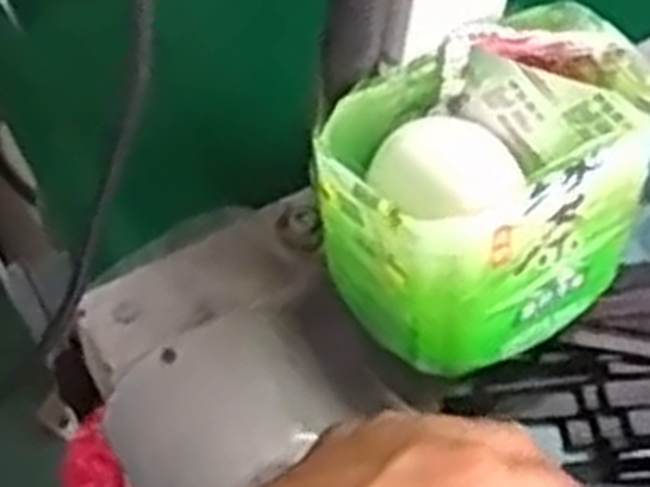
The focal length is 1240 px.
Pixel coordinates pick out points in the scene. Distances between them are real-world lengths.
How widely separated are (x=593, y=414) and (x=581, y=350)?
0.089 ft

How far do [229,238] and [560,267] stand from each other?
0.500ft

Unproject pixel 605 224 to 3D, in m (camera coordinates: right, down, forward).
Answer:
(0.093, -0.007, 0.438)

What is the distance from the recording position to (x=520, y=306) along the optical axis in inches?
17.56

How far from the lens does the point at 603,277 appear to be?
46.7cm

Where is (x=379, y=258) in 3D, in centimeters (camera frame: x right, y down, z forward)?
(1.8, 0.5, 42.9)

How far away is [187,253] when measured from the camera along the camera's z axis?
531mm

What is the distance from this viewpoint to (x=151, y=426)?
1.706 ft

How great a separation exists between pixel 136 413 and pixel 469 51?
0.21 meters

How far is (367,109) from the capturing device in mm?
445

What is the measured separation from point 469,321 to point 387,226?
0.05 m

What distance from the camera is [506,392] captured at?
504mm

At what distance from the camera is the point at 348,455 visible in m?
0.41

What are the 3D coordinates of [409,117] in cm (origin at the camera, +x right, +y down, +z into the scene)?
(3.0, -4.5, 45.6)

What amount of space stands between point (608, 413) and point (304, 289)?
129 mm

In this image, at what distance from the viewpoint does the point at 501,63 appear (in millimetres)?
429

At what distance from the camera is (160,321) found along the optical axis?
518 millimetres
